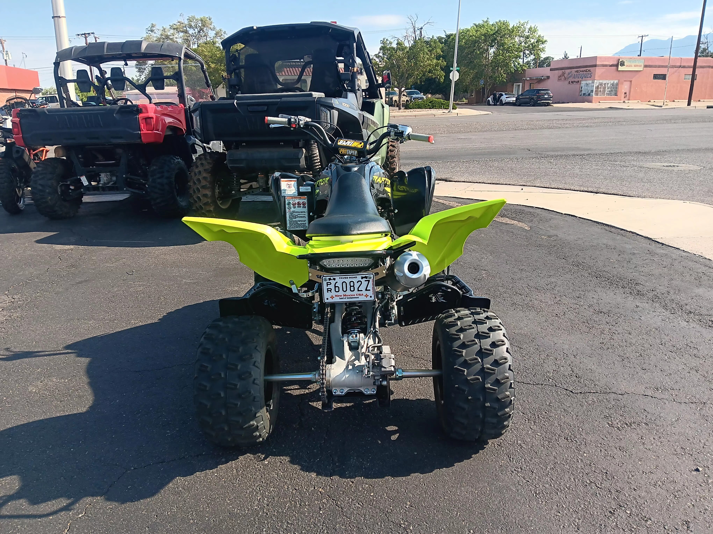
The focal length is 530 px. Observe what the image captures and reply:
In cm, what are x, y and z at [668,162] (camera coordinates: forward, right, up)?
(1355, 799, 269)

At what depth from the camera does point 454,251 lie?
9.52ft

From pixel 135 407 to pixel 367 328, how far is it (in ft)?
5.40

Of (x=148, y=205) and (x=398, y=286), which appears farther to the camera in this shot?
(x=148, y=205)

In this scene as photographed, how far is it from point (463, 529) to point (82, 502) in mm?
1861

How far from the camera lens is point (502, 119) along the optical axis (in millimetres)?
28000

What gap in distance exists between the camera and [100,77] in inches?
364

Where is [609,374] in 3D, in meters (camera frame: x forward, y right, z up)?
(3.78, 1.81, -0.77)

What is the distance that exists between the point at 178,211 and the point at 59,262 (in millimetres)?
2187

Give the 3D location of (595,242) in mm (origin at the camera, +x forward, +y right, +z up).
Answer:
(7023, 3173, 326)

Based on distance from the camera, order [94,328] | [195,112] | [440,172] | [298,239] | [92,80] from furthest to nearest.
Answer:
[440,172], [92,80], [195,112], [94,328], [298,239]

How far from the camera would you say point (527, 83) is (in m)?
68.1

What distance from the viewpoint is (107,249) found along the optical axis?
7.14 meters

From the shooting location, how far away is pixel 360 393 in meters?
2.94

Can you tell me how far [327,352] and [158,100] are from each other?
8.77 metres

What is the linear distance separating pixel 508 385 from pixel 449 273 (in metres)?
1.84

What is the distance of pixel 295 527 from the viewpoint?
2461 mm

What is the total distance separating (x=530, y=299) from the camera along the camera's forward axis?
17.0 feet

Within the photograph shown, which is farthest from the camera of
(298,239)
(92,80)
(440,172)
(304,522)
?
(440,172)

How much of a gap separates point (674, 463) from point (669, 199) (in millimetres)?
8017

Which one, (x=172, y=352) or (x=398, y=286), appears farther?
(x=172, y=352)

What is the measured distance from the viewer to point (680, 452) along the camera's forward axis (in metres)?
2.92

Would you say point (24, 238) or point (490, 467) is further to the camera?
point (24, 238)
